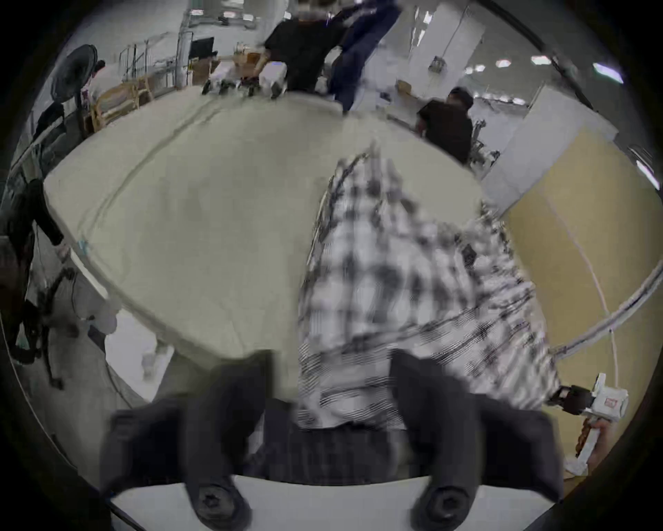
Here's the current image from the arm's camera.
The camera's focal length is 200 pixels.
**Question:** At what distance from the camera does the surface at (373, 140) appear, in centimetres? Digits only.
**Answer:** 55.3

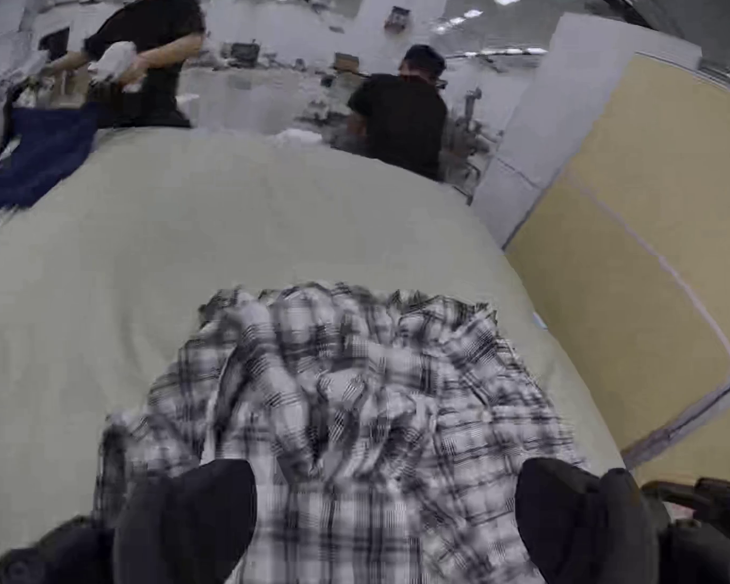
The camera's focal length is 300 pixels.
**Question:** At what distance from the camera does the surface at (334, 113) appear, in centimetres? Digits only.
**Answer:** 367.1

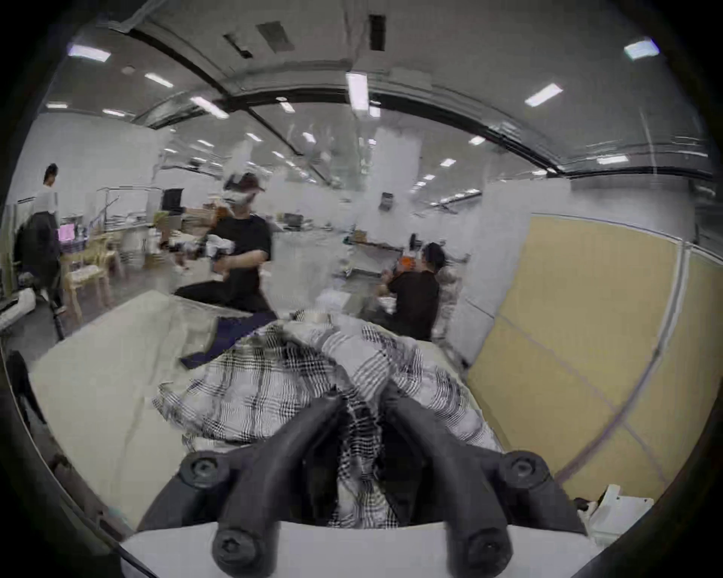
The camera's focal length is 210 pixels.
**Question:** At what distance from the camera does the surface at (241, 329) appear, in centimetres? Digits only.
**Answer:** 87.2

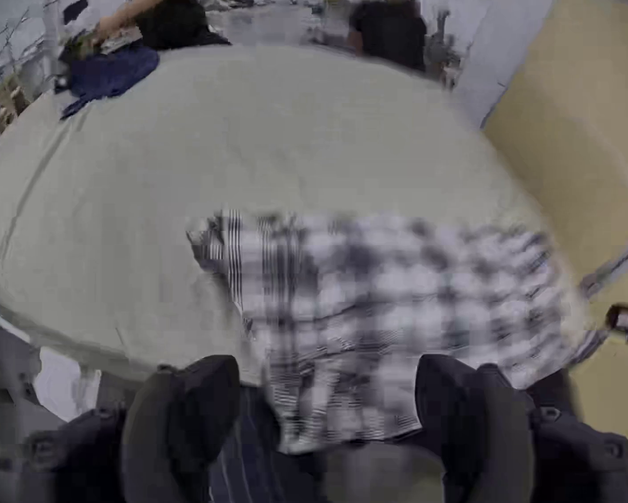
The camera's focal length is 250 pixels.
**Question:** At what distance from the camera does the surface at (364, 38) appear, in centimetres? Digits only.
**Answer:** 107.2

